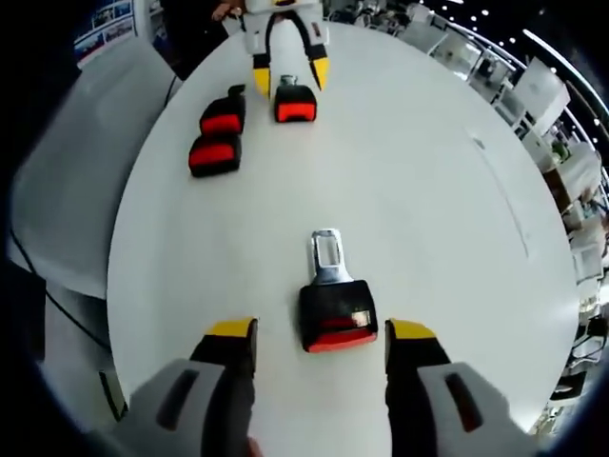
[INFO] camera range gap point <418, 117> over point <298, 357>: 14.3 cm.
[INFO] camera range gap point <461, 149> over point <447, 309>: 10.6 cm.
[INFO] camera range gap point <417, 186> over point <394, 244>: 3.1 cm.
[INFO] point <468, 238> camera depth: 18.3 cm.
